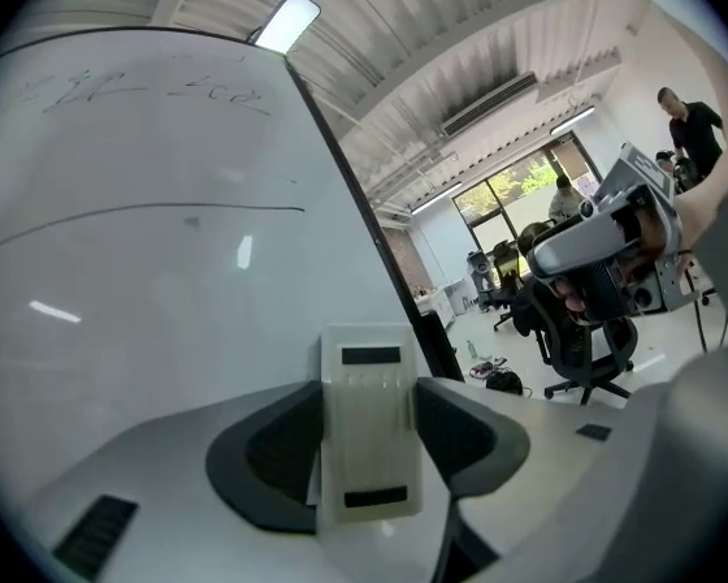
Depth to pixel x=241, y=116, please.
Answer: About 153 mm.
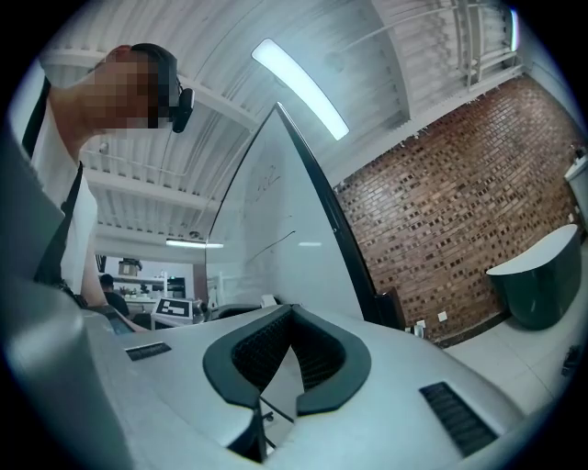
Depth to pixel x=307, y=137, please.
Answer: About 1781 mm.
